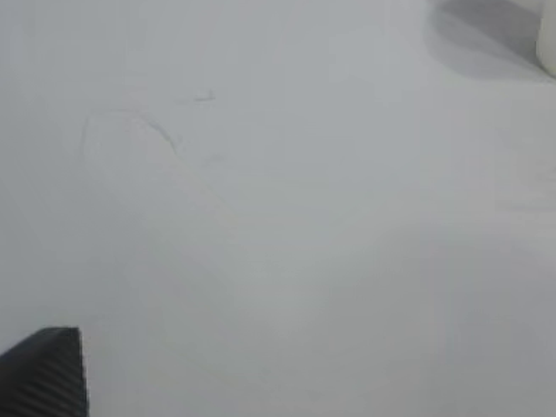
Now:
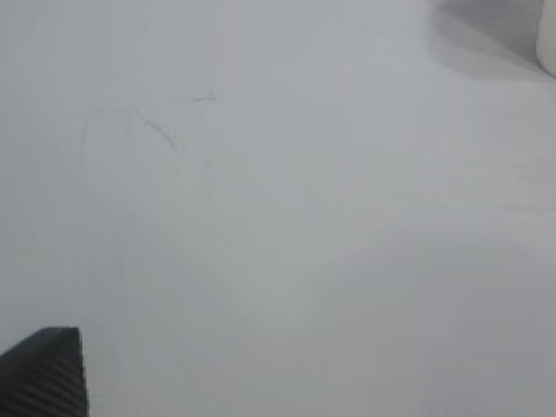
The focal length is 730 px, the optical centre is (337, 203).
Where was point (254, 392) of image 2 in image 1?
[254, 392]
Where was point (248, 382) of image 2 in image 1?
[248, 382]
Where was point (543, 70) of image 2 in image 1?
[544, 70]
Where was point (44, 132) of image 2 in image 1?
[44, 133]
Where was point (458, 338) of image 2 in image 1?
[458, 338]
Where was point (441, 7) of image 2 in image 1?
[441, 8]
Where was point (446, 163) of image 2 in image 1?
[445, 164]
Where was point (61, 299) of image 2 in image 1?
[61, 300]
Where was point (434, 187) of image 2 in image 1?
[434, 188]
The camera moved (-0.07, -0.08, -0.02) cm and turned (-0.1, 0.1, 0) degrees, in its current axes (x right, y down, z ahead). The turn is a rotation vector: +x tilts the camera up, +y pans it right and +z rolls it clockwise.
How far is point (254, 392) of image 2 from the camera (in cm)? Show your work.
In image 1: (254, 392)
Lens distortion: small
Corrected for the turn = (254, 392) rotated by (0.1, -0.1, 0) degrees = (253, 391)
Shift in x = 253 - 254 = -1 px, too small to triangulate
Depth by eye ≈ 34.2 cm
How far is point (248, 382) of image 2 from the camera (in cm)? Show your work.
In image 1: (248, 382)
Lens distortion: small
Corrected for the turn = (248, 382) rotated by (0.1, -0.1, 0) degrees = (247, 381)
Shift in x = 247 - 248 = -1 px, too small to triangulate
Depth by eye ≈ 34.4 cm
